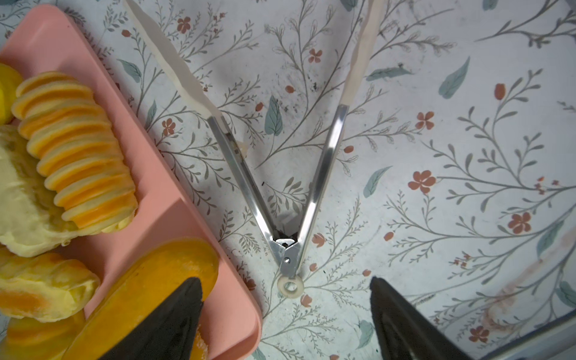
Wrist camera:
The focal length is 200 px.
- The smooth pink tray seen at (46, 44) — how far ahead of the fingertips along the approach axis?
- 187 mm
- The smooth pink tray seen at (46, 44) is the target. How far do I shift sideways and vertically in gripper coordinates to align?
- 248 mm to the left / 107 mm up
